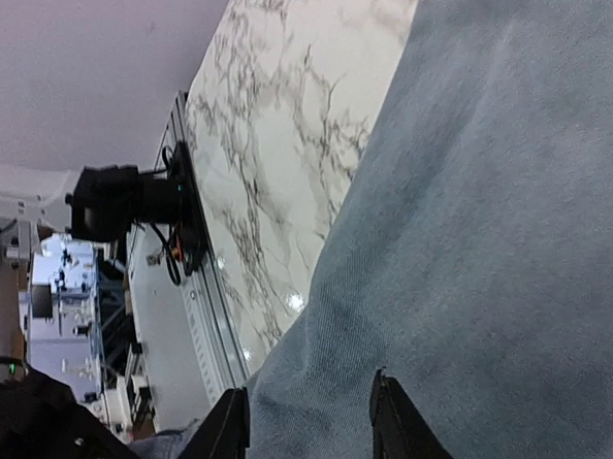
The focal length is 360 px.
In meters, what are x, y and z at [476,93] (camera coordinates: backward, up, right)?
(-0.126, 0.055, 0.069)

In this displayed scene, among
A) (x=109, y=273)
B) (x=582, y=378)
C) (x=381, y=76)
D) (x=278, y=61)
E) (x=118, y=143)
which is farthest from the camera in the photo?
(x=109, y=273)

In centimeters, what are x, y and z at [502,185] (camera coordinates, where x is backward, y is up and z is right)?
(-11.7, 1.6, 7.2)

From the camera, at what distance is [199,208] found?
412 millimetres

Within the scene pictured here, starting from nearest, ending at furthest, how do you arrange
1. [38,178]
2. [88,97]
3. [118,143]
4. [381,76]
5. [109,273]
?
[381,76], [38,178], [88,97], [118,143], [109,273]

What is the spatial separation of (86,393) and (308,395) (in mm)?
3011

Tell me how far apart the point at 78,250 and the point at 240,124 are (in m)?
3.751

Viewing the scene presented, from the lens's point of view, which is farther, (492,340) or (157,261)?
(157,261)

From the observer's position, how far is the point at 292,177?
25.2 centimetres

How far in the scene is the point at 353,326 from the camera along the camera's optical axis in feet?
0.558

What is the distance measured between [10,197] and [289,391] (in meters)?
0.380

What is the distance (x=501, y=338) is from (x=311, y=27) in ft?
0.799

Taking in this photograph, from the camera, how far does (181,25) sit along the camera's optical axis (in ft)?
1.466

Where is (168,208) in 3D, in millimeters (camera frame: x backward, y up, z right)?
(-422, 26, -172)

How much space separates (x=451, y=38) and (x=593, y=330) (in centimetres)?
13.0

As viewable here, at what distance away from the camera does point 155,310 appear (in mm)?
591

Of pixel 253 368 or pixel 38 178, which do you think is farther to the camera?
pixel 38 178

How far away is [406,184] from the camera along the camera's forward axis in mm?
151

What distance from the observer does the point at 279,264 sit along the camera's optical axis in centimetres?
26.1

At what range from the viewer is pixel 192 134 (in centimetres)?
45.7

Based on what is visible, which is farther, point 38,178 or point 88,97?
point 88,97

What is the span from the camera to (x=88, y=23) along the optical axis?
38.6cm

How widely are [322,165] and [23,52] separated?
506mm
